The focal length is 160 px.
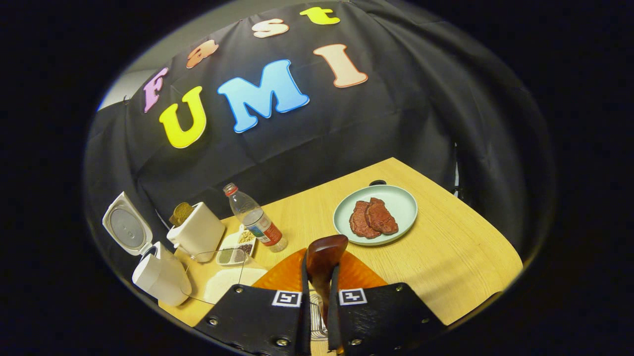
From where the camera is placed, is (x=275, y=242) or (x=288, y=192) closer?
(x=275, y=242)

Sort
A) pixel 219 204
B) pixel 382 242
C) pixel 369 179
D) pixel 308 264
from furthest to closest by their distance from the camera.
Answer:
pixel 219 204 > pixel 369 179 > pixel 382 242 > pixel 308 264

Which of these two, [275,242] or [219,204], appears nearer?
[275,242]

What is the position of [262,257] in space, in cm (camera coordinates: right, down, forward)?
(-15.4, 23.8, 37.1)

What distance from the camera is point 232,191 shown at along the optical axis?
0.307m

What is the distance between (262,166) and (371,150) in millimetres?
486

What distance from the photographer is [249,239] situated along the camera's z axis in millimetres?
447

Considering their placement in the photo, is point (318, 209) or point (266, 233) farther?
point (318, 209)

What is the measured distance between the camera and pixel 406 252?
9.23 inches

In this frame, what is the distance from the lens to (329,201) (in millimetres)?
497

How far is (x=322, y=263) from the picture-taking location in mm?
95

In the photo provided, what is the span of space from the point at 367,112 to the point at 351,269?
668 millimetres

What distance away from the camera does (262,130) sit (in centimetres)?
60.6

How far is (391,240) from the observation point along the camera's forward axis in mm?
261

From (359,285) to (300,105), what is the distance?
2.195ft

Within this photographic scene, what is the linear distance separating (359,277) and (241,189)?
0.725 meters

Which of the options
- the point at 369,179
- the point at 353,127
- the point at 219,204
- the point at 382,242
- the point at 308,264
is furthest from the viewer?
the point at 219,204

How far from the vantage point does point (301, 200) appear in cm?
57.8

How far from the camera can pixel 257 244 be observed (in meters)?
0.429

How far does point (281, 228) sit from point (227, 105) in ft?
2.055

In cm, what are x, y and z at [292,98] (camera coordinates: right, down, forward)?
(-11.0, -38.7, 56.8)

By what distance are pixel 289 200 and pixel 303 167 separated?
17.1 cm

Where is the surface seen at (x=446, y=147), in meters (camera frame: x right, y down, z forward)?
(0.633, -0.188, 0.586)
